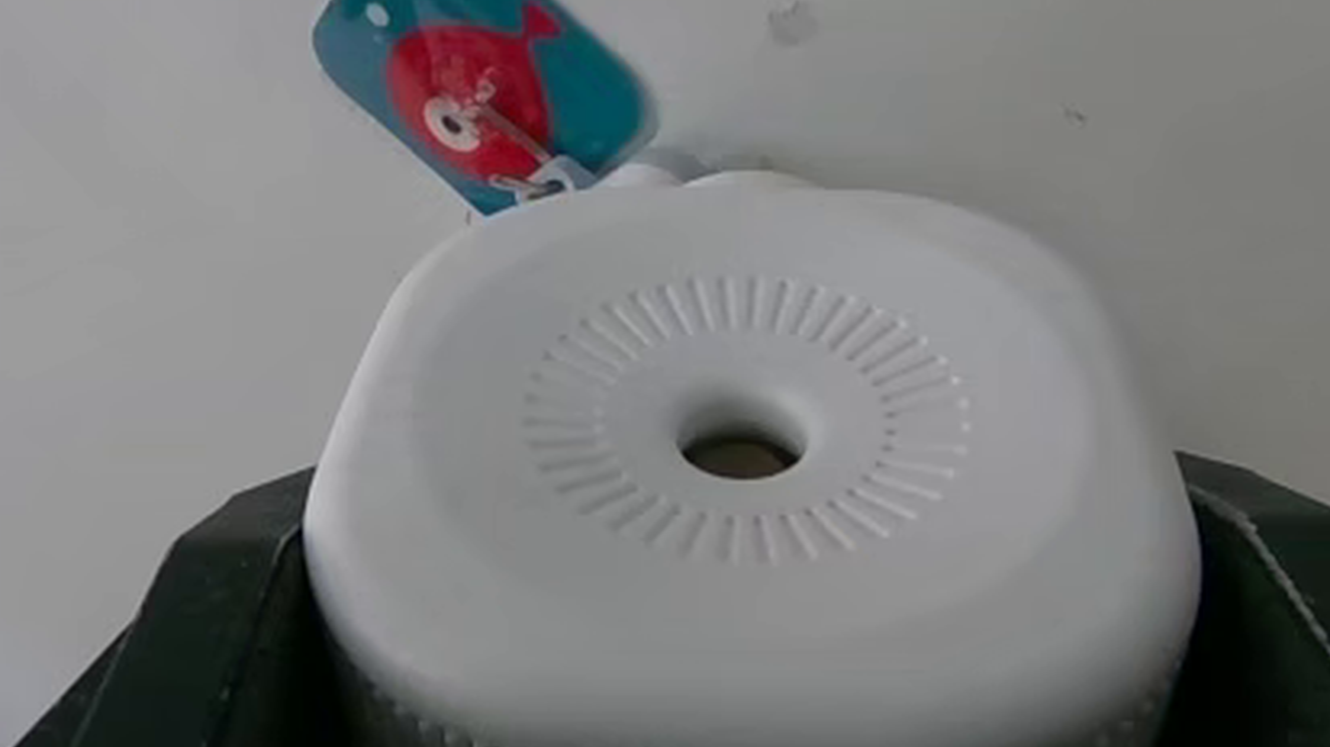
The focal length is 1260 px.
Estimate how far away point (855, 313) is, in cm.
9.0
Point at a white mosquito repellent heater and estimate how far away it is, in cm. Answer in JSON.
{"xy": [751, 545], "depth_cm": 7.3}
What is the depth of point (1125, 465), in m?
0.08
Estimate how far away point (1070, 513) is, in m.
0.07
